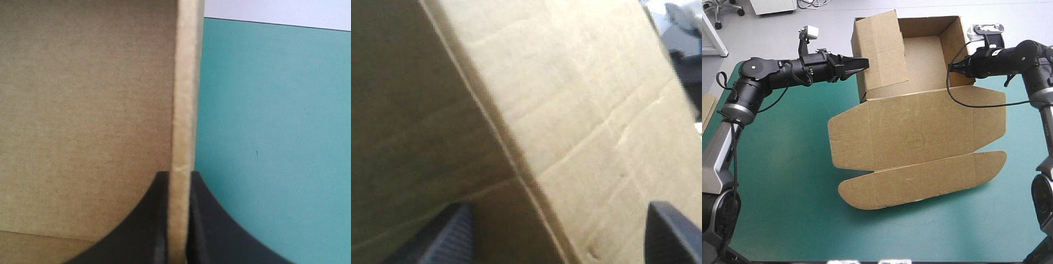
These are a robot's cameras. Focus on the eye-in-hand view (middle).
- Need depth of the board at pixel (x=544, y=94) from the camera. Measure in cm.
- roughly 13.1 cm
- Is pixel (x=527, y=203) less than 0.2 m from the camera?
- yes
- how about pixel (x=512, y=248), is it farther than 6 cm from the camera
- yes
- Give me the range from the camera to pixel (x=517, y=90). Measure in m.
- roughly 0.121 m
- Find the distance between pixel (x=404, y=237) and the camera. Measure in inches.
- roughly 5.1 in
